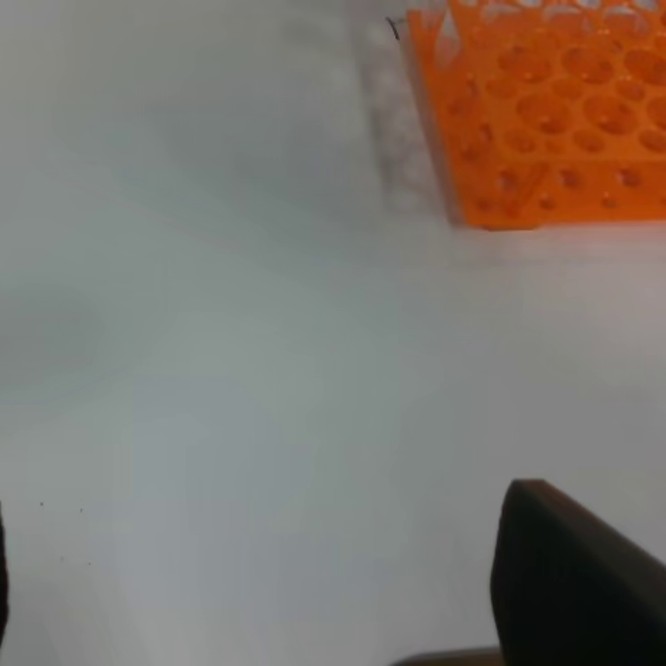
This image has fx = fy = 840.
What two moves in the plane perpendicular to the gripper's axis would put the TCP in line with the rack seen at <541, 113>? Right 6.1 inches, then up 0.5 inches.
How far is the rack seen at <541, 113> beyond where the jaws currently end, along the gripper axis? ~13.0 inches.
